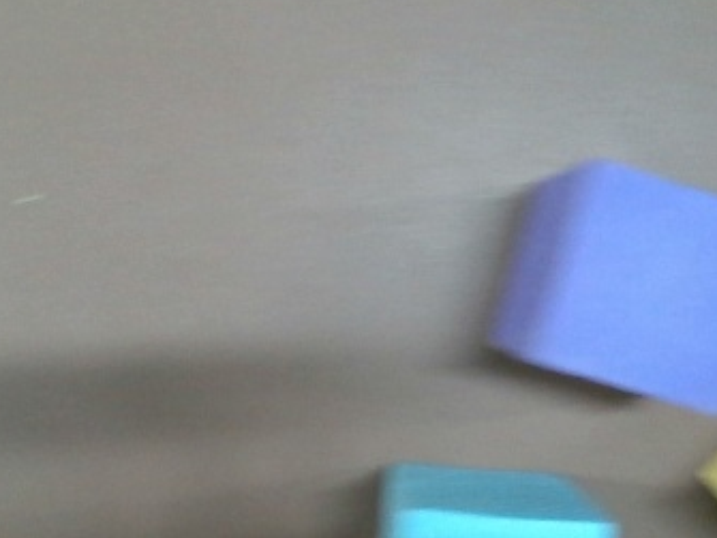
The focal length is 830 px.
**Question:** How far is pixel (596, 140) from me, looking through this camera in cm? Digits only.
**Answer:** 28.4

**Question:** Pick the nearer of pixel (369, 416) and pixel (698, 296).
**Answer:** pixel (698, 296)

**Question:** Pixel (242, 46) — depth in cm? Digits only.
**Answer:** 28.1

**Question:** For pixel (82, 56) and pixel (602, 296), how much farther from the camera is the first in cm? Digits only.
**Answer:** 5.2

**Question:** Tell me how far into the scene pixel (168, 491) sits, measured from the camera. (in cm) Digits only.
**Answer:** 27.8

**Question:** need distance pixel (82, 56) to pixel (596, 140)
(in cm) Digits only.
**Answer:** 17.3

